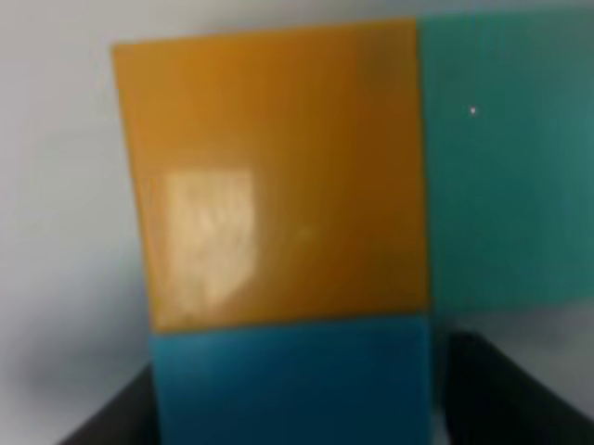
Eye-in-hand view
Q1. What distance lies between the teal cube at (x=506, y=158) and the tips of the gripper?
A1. 2.3 inches.

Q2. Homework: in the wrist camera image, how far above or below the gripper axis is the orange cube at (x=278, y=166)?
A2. Up: 1.9 inches.

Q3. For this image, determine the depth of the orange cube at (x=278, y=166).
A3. 3.4 inches.

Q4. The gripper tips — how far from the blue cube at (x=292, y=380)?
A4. 1.1 inches.

